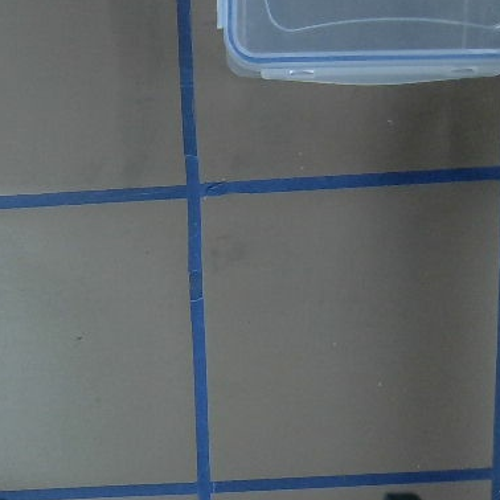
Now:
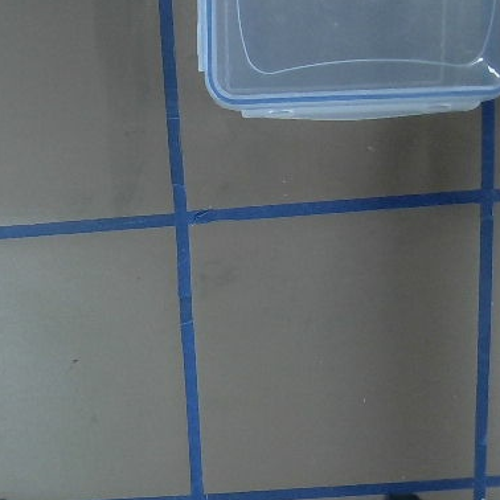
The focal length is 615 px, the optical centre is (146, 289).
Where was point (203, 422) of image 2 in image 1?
[211, 405]
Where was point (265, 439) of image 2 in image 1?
[275, 424]
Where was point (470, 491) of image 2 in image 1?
[488, 482]
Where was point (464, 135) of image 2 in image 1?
[487, 108]
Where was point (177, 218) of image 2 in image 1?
[189, 191]
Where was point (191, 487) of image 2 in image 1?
[197, 474]
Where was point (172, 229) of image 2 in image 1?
[184, 202]
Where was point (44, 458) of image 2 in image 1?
[44, 440]
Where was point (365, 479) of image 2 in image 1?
[380, 468]
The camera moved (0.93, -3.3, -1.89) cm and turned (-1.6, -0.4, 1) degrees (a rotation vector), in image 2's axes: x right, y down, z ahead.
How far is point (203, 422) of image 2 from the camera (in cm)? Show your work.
Match in image 1: (211, 405)
Lens distortion: small
Without the rotation = (211, 405) rotated by (1.6, 0.4, -1) degrees = (217, 386)
Shift in y = 386 − 422 = -36 px
Pixels from centre = 386 − 289 = 97 px
Depth = (focal length × move down − pixels from centre × move ahead) ÷ shift = (615 × (-3.3) − 97 × (-1.89)) ÷ (-36) = (-2029.5 − (-183.33)) ÷ (-36) = -1846.17 ÷ (-36) = 51.3 cm
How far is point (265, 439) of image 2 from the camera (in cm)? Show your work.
Match in image 1: (275, 424)
Lens distortion: small
Without the rotation = (275, 424) rotated by (1.6, 0.4, -1) degrees = (281, 404)
Shift in y = 404 − 439 = -35 px
Pixels from centre = 404 − 289 = 115 px
Depth = (focal length × move down − pixels from centre × move ahead) ÷ shift = (615 × (-3.3) − 115 × (-1.89)) ÷ (-35) = (-2029.5 − (-217.35)) ÷ (-35) = -1812.15 ÷ (-35) = 51.8 cm
